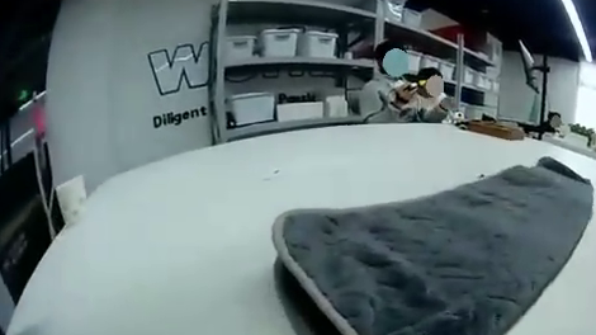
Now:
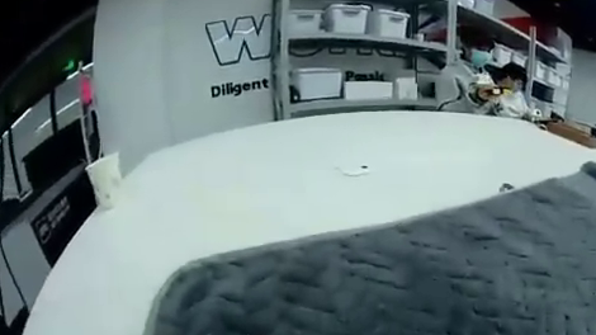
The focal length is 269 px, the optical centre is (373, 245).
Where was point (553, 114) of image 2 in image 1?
[485, 117]
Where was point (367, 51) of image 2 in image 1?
[298, 73]
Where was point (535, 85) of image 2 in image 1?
[464, 91]
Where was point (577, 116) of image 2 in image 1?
[506, 114]
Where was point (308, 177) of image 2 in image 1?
[236, 182]
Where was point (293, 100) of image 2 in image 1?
[229, 126]
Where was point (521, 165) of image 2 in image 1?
[421, 157]
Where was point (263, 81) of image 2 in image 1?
[201, 109]
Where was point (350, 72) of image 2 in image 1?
[283, 95]
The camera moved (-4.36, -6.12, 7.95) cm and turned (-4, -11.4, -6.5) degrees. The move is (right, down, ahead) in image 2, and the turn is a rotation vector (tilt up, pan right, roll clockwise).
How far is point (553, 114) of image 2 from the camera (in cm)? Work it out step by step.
In image 1: (485, 117)
Lens distortion: too large to triangulate
Depth ≈ 341.0 cm
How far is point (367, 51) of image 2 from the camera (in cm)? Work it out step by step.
In image 1: (298, 73)
Lens distortion: too large to triangulate
Depth ≈ 219.2 cm
